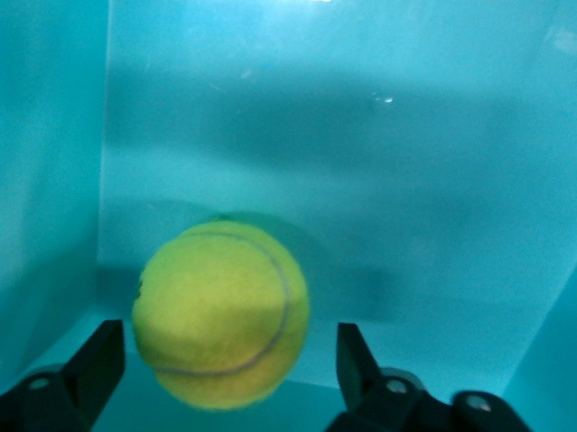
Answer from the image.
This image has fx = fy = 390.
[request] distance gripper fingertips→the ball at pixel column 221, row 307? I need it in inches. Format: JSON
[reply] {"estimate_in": 1.2}
